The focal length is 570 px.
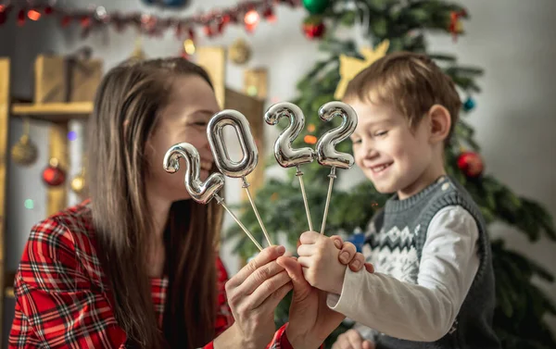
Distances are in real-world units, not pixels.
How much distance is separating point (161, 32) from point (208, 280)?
1.66 meters

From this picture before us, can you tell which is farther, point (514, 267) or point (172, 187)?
point (514, 267)

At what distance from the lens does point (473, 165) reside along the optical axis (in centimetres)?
175

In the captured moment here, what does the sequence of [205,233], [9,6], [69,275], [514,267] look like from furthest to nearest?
1. [9,6]
2. [514,267]
3. [205,233]
4. [69,275]

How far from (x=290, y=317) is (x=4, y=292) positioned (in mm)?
1710

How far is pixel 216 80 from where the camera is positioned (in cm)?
205

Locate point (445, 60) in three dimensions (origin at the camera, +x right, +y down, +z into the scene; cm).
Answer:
(54, -37, 182)

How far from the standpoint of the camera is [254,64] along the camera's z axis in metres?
2.88

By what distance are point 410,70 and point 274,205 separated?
81 centimetres

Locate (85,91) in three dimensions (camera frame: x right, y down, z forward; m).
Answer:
(-0.81, -0.35, 2.38)

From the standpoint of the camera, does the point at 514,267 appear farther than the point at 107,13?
No

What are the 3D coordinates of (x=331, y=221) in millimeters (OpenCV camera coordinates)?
(164, 145, 1739)

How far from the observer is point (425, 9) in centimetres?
182

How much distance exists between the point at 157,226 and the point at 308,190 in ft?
2.28

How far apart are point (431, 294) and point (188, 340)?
1.93ft

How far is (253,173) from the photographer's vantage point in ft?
8.39

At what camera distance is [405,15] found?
1838 mm

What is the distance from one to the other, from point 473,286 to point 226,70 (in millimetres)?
2138

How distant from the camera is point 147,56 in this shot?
300 cm

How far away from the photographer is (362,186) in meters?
1.78

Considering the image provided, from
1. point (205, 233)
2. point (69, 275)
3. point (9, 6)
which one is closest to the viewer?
point (69, 275)

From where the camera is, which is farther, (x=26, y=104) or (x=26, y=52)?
(x=26, y=52)

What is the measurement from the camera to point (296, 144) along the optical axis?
179 centimetres
